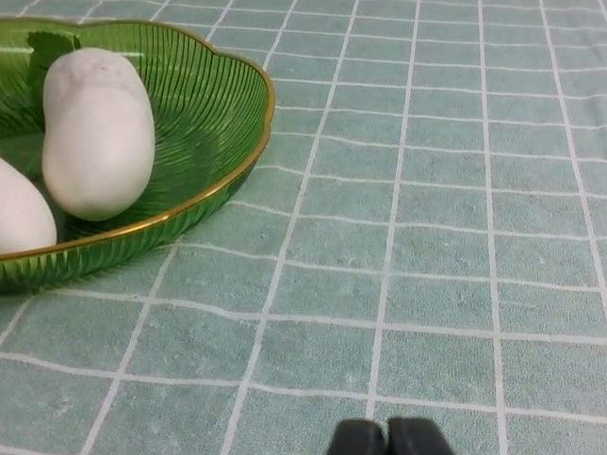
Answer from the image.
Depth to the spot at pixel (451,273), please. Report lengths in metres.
0.378 m
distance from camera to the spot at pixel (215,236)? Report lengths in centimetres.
39.9 cm
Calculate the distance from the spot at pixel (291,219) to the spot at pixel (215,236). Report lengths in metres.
0.039 m
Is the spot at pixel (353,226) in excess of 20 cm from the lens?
yes
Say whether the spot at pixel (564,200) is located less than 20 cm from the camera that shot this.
no
